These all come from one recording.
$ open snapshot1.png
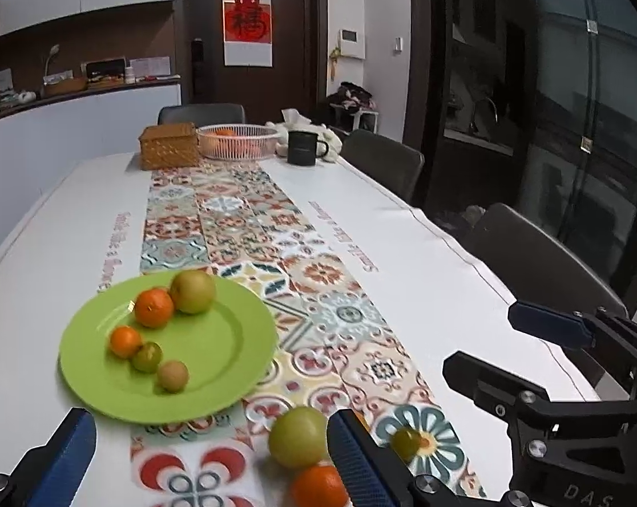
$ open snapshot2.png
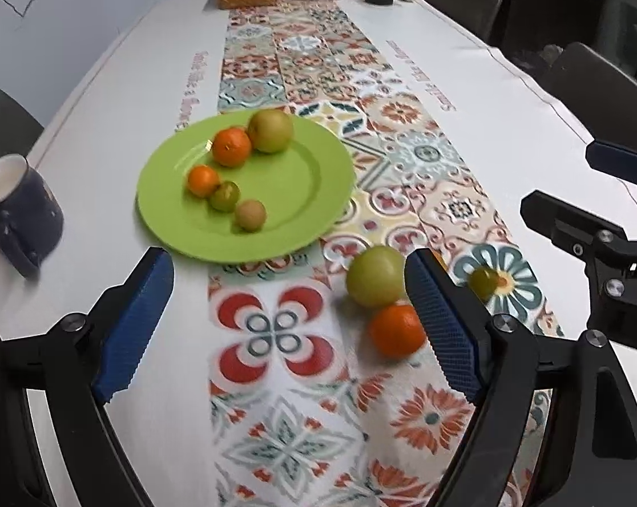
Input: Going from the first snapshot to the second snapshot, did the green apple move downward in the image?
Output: no
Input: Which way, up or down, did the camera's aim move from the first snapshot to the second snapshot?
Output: down
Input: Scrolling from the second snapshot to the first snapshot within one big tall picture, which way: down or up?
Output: up
